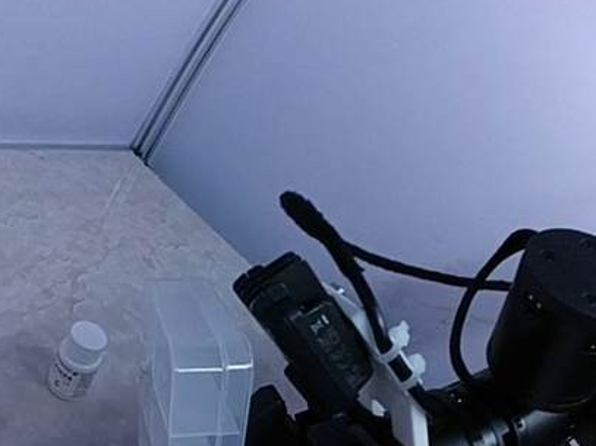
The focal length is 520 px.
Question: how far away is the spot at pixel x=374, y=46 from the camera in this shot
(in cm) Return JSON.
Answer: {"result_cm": 71.9}

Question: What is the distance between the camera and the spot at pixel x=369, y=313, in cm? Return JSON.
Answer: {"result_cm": 16.2}

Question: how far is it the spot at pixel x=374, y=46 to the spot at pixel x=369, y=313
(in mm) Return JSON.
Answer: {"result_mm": 633}

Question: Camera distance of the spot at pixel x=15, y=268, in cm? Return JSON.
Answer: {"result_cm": 43.5}

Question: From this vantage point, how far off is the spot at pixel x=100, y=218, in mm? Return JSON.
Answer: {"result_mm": 596}

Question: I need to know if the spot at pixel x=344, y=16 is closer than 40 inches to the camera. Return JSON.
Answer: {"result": true}

